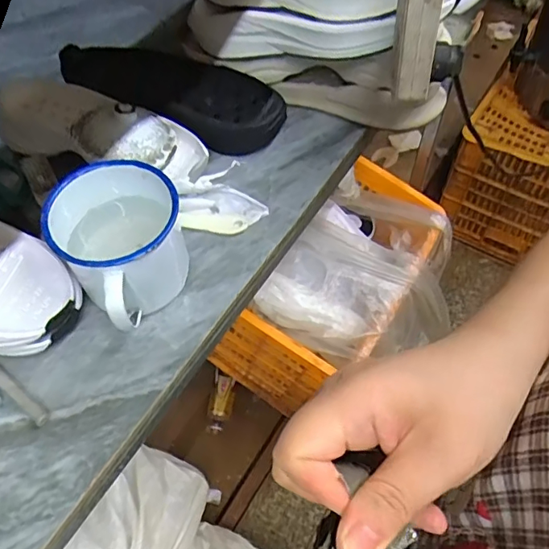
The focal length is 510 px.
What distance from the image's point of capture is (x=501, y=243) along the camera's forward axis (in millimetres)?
1552

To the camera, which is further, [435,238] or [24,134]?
[435,238]

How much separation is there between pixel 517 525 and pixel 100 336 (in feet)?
1.15

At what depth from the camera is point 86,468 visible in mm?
391

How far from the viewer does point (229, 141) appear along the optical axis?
0.55m

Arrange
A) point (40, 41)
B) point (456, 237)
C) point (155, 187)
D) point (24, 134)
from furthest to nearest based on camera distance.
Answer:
point (456, 237) → point (40, 41) → point (24, 134) → point (155, 187)

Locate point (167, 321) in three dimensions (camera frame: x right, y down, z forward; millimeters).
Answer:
(-96, 42, 461)

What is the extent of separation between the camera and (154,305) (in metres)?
0.45

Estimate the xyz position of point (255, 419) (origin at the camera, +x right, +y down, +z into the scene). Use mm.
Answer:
(-50, 385, 1352)

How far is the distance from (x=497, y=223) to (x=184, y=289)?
129.2 centimetres

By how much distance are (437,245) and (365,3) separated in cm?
65.2

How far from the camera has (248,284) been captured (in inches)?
18.90

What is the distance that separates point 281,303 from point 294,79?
42.9cm

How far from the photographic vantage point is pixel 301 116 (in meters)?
0.59

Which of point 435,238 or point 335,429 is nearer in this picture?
point 335,429

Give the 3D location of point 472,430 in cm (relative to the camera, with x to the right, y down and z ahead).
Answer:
(7.6, 6.0, 19.7)

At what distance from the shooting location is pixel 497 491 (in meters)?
0.23

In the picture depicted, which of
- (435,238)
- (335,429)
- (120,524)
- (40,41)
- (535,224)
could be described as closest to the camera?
(335,429)

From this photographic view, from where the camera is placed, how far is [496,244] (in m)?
1.56

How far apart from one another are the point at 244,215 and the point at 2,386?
0.27m

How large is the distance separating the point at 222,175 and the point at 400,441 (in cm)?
39.8

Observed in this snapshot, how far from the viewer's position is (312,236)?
100.7cm

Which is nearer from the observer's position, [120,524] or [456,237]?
[120,524]
